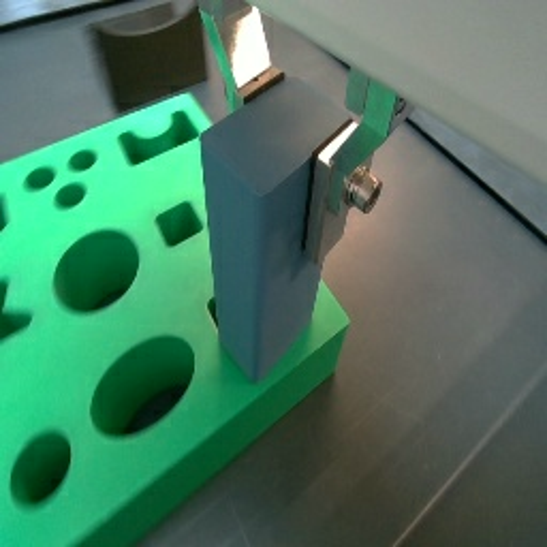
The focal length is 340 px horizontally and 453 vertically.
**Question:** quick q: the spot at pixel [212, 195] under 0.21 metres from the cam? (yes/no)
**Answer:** Yes

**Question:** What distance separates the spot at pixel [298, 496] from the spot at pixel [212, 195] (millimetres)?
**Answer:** 148 millimetres

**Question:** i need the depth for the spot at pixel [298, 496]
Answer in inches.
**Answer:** 7.8 inches

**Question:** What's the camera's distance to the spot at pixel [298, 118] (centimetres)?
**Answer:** 12.2 centimetres

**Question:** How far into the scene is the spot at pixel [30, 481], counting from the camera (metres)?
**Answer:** 0.167 metres

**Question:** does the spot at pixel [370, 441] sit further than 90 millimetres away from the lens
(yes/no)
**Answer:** Yes

